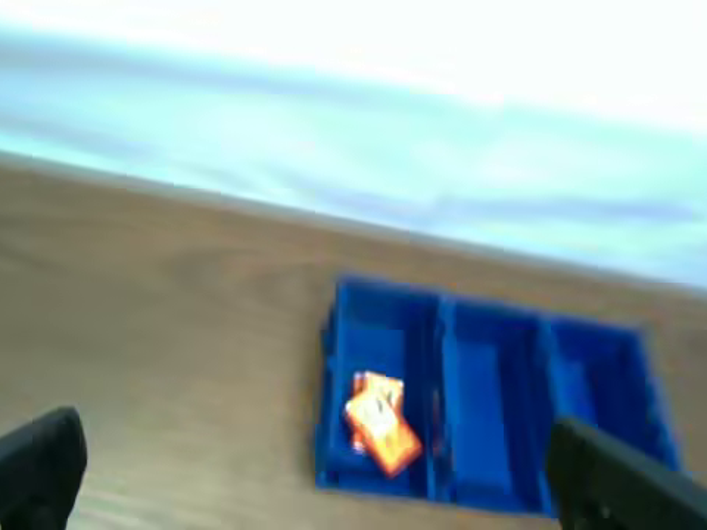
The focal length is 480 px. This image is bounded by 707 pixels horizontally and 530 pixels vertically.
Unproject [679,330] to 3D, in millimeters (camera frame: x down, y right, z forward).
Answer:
(78, 384, 604)

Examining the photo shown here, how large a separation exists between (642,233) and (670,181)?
80 millimetres

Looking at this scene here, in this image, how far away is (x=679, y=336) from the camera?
23.60 inches

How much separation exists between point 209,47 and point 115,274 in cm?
22.2

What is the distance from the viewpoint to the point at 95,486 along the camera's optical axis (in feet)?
1.115

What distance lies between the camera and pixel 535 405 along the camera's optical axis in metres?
0.425

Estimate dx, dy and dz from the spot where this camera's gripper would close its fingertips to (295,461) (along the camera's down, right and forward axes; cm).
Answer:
(12.8, -3.9, 29.8)

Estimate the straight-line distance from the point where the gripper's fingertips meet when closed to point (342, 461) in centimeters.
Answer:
31.5

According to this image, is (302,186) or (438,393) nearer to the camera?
(438,393)

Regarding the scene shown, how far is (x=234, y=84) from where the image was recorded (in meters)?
0.374

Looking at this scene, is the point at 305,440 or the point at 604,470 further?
the point at 305,440

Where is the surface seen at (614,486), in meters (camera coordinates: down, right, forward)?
(0.033, 0.038, 0.074)

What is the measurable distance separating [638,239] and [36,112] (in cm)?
61.3

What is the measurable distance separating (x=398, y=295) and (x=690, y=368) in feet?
1.276

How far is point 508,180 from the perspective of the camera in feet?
1.514

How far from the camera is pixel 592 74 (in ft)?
1.208

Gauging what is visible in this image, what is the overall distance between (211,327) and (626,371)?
1.246 feet

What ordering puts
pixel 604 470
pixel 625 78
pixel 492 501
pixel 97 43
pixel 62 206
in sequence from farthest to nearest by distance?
pixel 62 206
pixel 492 501
pixel 625 78
pixel 97 43
pixel 604 470

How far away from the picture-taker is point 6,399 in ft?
1.146

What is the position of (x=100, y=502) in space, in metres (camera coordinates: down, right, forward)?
(0.178, -0.189, 0.336)

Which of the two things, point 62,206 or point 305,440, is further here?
point 62,206

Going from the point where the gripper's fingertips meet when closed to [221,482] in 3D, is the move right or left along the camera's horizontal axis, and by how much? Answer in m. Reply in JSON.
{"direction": "left", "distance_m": 0.095}

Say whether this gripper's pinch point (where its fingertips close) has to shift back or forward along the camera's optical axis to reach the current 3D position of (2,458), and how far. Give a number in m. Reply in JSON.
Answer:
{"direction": "back", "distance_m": 0.024}

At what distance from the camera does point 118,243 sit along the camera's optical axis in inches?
17.52

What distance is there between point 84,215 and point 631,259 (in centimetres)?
59.2

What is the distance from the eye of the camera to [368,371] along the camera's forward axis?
44.8 centimetres

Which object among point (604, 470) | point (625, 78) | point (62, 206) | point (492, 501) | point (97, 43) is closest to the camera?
point (604, 470)
